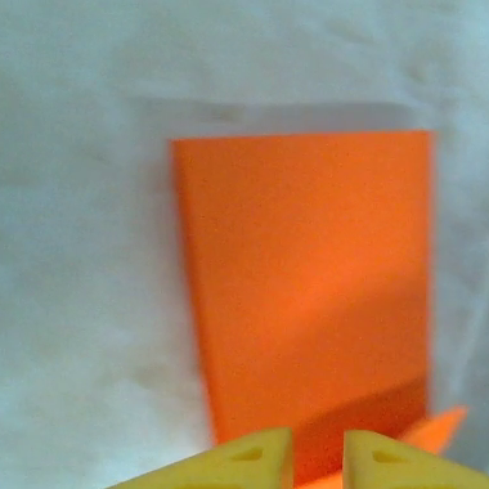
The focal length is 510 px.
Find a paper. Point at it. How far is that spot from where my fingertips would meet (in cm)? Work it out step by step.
Where the fingertips would meet: pixel (318, 454), depth ≈ 9.4 cm
Paper: pixel (312, 278), depth ≈ 16.4 cm
Ahead = object depth - fingertip depth = 16.4 - 9.4 = 7.0 cm
Right of the fingertips ≈ -0.2 cm
Down from the fingertips ≈ -3.1 cm
Straight-line distance = √(ahead² + right² + down²) = √(7.0² + (-0.2)² + (-3.1)²) = 7.7 cm
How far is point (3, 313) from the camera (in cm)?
11.7
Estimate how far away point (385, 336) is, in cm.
19.0
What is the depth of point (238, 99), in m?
0.15
